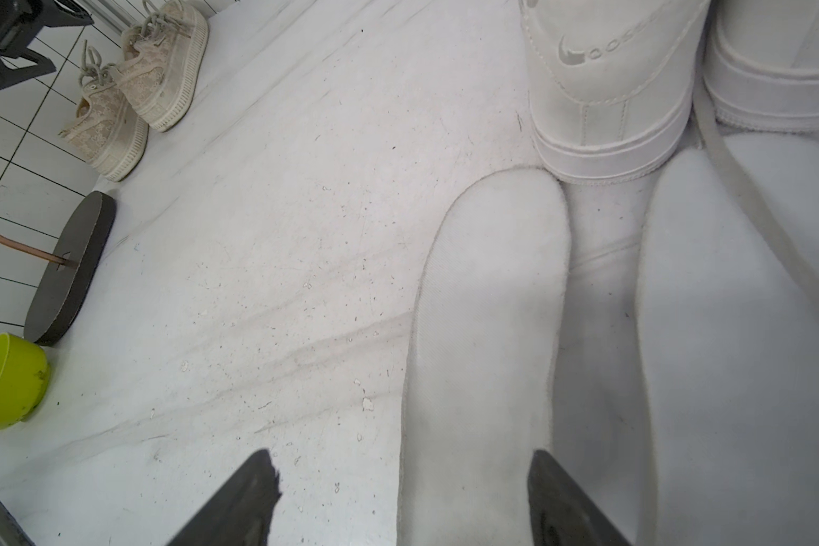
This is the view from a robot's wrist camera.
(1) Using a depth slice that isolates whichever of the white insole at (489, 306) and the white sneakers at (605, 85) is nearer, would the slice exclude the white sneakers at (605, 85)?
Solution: No
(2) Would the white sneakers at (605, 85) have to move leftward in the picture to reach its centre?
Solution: Yes
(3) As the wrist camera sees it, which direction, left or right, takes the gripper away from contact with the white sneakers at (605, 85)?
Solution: Left
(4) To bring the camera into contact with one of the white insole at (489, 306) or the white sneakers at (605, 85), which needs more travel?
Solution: The white insole
